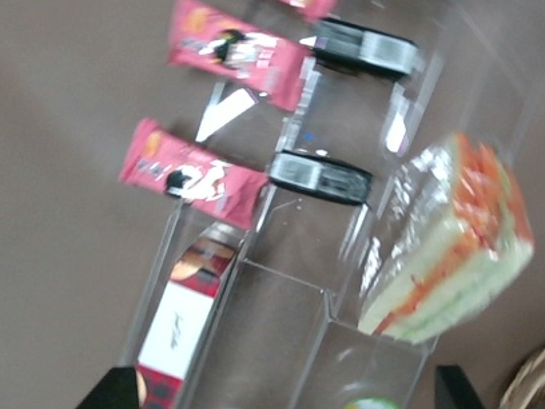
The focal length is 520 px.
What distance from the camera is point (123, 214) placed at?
538 millimetres

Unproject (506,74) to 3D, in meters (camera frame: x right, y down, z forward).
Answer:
(0.227, -0.126, 0.475)

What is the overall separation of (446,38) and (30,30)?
1.334 ft

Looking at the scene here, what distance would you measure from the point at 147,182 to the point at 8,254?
20.2cm

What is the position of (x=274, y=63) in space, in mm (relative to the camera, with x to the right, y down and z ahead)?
(2, -119, 433)

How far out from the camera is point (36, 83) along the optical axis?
0.53 metres

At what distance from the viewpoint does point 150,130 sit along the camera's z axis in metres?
0.46

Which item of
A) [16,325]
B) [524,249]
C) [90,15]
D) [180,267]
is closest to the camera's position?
[524,249]

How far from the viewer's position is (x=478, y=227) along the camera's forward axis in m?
0.25

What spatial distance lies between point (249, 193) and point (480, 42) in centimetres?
26.4

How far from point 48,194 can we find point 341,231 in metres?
0.30

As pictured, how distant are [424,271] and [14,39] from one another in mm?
462

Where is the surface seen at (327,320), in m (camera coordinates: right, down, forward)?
(0.057, 0.118, 0.525)

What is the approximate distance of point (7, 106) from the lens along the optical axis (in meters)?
0.54

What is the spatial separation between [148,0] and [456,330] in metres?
0.45

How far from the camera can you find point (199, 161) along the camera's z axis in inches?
17.81

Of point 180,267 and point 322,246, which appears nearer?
point 180,267

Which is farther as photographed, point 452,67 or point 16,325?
point 16,325

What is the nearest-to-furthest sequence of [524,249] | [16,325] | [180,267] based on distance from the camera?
[524,249]
[180,267]
[16,325]

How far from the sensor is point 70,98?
52.8 cm

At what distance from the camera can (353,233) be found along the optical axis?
0.51 metres

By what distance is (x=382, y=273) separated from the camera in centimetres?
34.0
